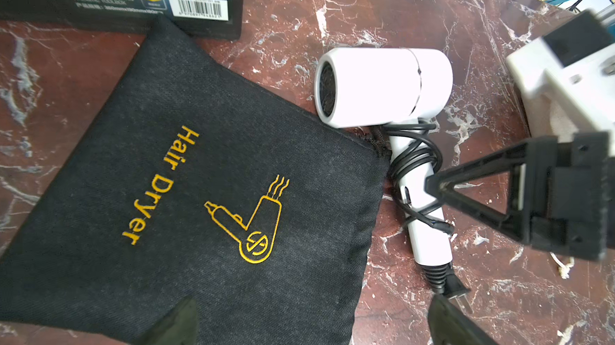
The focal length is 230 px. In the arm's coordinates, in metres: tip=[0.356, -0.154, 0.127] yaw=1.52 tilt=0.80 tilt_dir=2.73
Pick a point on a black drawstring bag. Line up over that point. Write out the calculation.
Black drawstring bag: pixel (210, 196)
Where the gripper would land: (269, 273)
Offset right in the image ≈ -0.050 m
Offset up in the image ≈ 0.057 m
Image right, in the arm's axes = (cos(yaw), sin(yaw)) = (cos(1.52), sin(1.52)) = (0.051, 0.999)
Image up, in the arm's axes = (-sin(yaw), cos(yaw)) = (-0.999, 0.051)
Move = offset right × image right + offset up × image up = -0.050 × (0.051, 0.999) + 0.057 × (-0.999, 0.051) = (-0.059, -0.047) m
New position = tip + move = (0.356, -0.154) + (-0.059, -0.047) = (0.297, -0.201) m
Length of the move = √((-0.059)² + (-0.047)²) = 0.075 m
Lined up already (within 0.02 m)? 0.075 ≥ 0.02, so no
